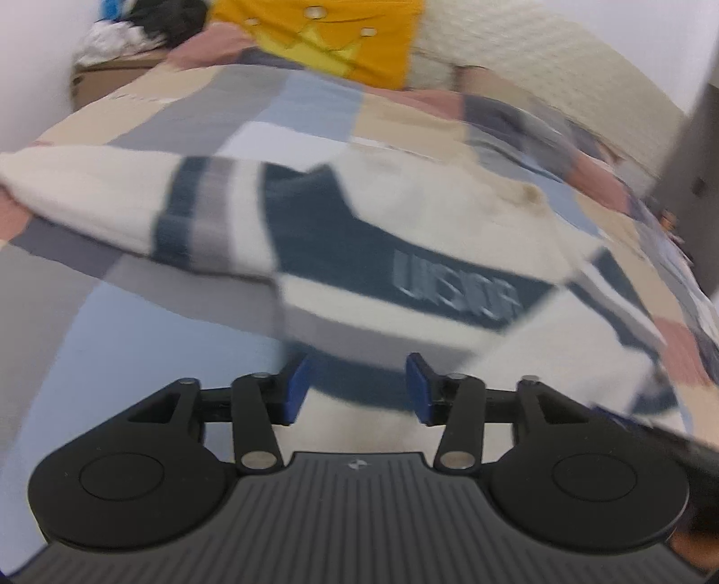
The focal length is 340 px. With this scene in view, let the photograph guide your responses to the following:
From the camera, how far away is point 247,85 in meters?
0.593

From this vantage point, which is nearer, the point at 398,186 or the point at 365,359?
the point at 365,359

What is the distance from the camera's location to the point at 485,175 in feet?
1.636

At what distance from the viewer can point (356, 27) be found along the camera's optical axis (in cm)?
76.5

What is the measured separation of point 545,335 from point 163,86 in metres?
0.775

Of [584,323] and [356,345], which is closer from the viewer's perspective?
[356,345]

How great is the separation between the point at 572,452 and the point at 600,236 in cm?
76.1

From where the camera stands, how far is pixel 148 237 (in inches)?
9.86

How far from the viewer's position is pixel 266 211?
1.007 feet

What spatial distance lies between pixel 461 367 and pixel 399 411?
65 millimetres

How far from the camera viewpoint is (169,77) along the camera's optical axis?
568mm

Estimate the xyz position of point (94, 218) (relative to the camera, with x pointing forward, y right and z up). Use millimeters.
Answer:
(243, -253, 61)

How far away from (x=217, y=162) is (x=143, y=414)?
0.343m

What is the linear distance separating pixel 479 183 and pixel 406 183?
0.425 feet

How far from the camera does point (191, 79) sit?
0.578 metres

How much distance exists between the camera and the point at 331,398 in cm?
20.2

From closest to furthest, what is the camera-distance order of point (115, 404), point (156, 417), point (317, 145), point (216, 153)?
1. point (156, 417)
2. point (115, 404)
3. point (216, 153)
4. point (317, 145)

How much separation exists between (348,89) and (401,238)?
526 millimetres

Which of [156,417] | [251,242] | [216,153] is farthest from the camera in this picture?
[216,153]

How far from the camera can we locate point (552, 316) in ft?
0.916

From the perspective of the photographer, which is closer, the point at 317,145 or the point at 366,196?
the point at 366,196

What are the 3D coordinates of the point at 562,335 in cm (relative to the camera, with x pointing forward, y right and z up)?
(26.3, 18.0, -4.7)

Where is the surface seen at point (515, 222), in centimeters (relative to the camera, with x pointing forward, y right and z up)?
(43.8, 21.8, 8.6)
